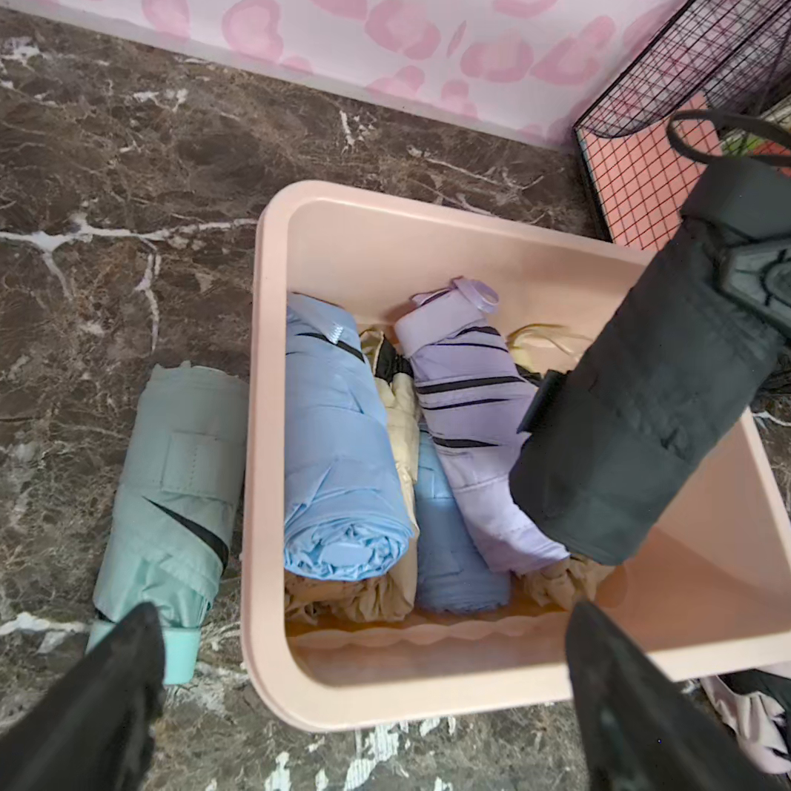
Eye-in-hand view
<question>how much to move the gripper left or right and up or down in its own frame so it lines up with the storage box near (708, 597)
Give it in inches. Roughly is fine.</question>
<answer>right: 8 inches / down: 6 inches</answer>
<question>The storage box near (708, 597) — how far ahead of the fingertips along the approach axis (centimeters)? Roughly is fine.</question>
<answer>13 centimeters</answer>
